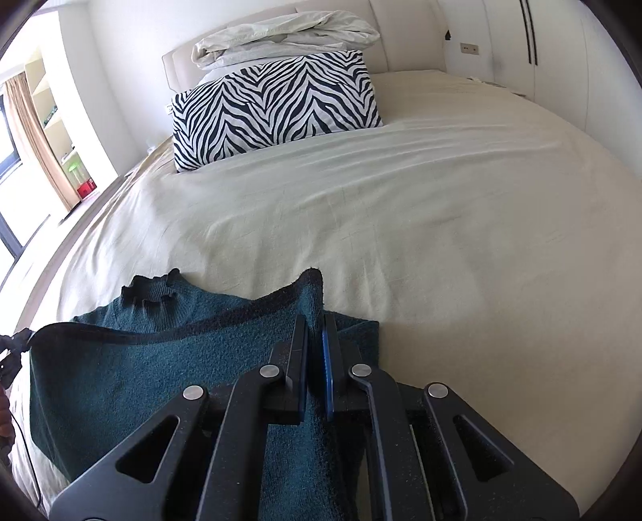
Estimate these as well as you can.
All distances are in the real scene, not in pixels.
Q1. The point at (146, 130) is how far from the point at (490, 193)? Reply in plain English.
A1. My estimate is 230.8 cm.

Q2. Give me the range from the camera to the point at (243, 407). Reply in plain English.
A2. Approximately 5.8 cm.

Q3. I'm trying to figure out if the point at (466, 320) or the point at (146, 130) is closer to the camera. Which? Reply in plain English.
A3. The point at (466, 320).

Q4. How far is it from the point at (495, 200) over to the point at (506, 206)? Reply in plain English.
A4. I get 1.8 cm.

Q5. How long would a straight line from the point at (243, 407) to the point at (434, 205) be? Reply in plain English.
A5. About 29.9 cm apart.

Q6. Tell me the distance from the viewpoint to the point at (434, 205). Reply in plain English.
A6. Its depth is about 27.9 cm.

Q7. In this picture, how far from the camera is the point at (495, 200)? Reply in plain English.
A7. About 25.9 cm from the camera.

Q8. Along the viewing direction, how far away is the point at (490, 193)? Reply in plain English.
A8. I'd say 26.8 cm.

